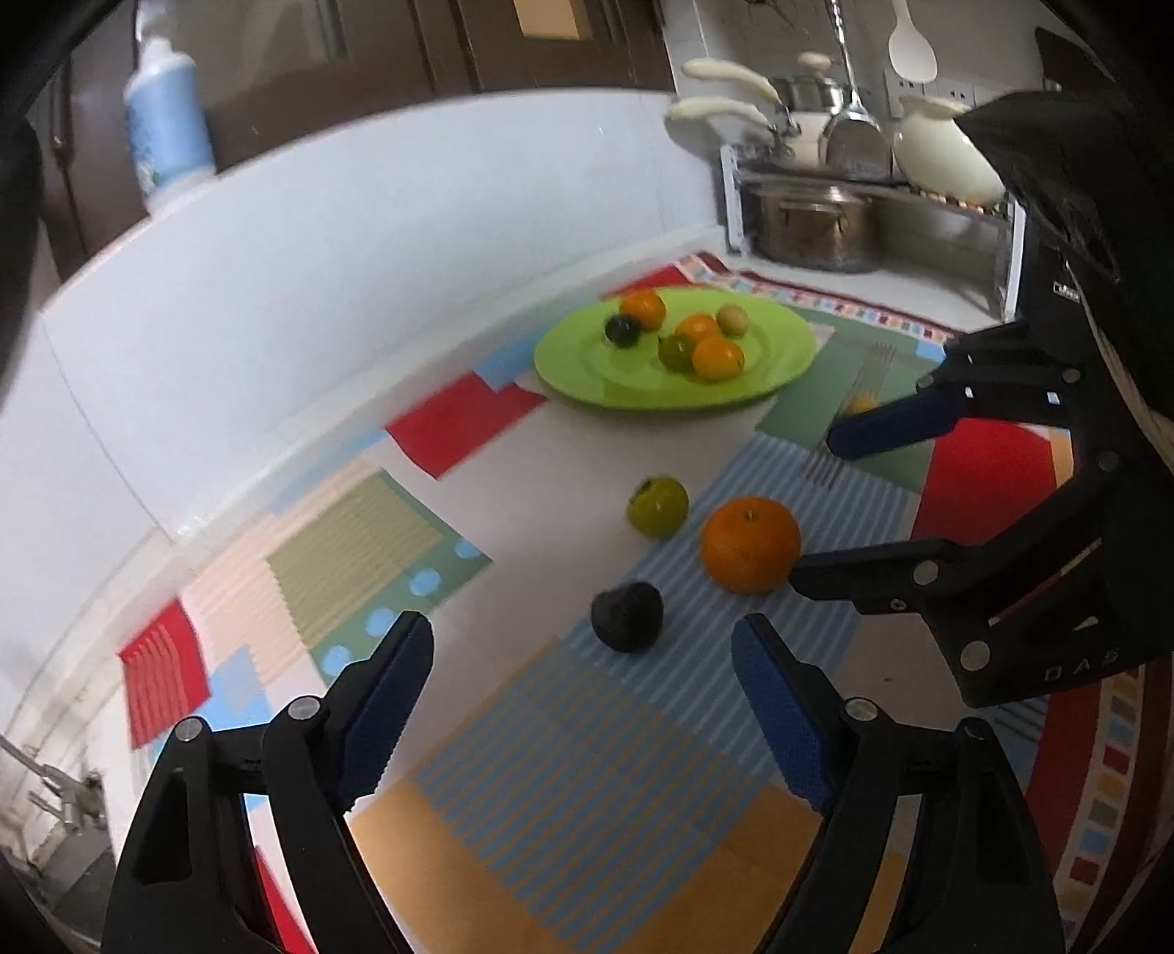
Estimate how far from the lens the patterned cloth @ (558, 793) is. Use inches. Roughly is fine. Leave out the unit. 5
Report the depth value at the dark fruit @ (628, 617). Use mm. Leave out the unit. 158
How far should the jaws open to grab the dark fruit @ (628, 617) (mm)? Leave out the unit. 28
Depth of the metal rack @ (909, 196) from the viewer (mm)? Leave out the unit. 321
